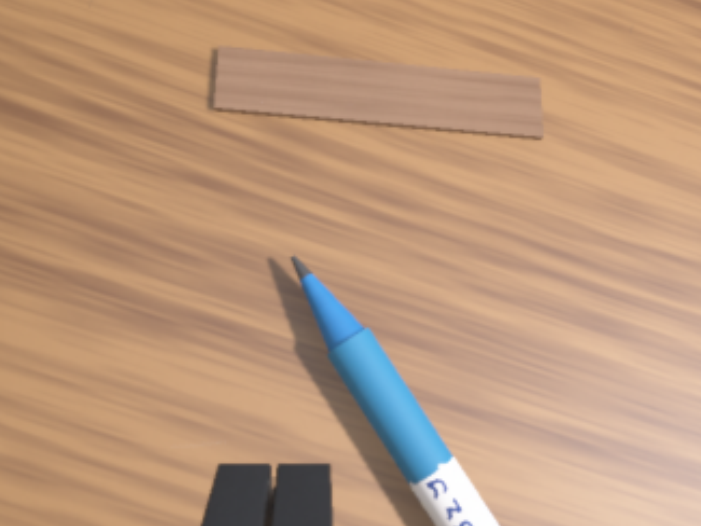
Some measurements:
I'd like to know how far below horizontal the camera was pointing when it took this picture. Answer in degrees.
72
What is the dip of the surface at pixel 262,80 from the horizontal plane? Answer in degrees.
0
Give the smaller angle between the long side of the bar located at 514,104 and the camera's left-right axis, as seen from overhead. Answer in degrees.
1
